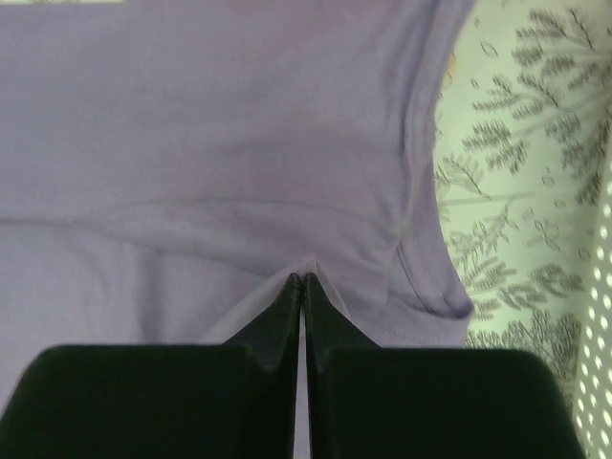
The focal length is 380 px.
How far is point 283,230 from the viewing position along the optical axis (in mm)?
203

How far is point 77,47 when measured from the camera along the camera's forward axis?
7.50 inches

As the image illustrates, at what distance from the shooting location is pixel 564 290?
215 mm

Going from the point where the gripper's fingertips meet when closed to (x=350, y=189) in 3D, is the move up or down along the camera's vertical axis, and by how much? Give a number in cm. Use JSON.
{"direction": "up", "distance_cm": 4.2}

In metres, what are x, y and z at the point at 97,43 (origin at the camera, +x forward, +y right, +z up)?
(0.190, -0.107, 0.097)

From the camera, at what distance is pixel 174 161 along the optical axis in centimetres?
19.9

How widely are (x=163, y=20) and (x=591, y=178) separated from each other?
0.240 metres

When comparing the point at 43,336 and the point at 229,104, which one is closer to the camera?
the point at 229,104

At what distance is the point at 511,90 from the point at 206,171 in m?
0.165

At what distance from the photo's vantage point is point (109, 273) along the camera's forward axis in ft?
0.704

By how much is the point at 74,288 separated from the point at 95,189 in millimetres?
61

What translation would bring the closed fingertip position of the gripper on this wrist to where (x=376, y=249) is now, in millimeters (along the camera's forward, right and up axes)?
(54, 39, 11)

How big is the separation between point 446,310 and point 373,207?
73 millimetres

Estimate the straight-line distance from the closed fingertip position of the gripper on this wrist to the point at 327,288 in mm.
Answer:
55

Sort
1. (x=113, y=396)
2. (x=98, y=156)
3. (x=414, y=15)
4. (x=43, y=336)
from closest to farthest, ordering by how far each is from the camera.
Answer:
(x=113, y=396) → (x=414, y=15) → (x=98, y=156) → (x=43, y=336)

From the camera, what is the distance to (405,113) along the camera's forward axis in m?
0.188

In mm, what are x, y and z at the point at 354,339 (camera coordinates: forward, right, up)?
(84, 11, -24)

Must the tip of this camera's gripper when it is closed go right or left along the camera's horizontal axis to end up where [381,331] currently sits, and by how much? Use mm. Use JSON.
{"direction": "right", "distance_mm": 44}

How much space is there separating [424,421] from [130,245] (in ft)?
0.693

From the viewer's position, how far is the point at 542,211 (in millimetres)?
206

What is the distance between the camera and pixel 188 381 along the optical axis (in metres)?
0.032

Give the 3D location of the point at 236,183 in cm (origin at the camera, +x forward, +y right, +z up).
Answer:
(20.1, -3.7, 2.7)

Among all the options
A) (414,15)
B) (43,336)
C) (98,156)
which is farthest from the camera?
(43,336)

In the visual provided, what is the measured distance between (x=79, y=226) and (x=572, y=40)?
277mm

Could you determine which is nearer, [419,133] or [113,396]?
[113,396]

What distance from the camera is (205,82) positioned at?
19.1 centimetres
